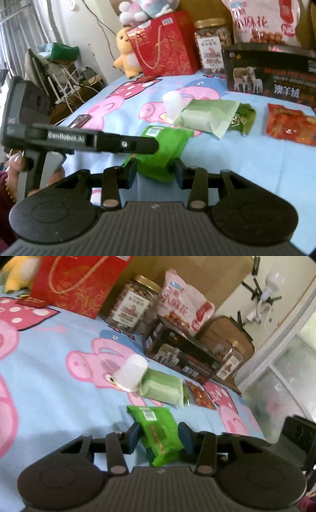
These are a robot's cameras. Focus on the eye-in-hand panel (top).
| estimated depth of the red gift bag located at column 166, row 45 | 38.3 centimetres |
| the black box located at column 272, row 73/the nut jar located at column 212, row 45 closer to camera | the black box |
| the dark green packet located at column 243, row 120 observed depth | 16.3 centimetres |
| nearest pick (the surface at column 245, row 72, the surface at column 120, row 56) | the surface at column 245, row 72 |
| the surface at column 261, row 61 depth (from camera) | 17.3 centimetres |
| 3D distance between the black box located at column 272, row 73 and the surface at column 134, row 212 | 25.9 centimetres |
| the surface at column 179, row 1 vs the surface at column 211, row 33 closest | the surface at column 211, row 33 |
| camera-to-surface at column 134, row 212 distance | 5.2 centimetres |
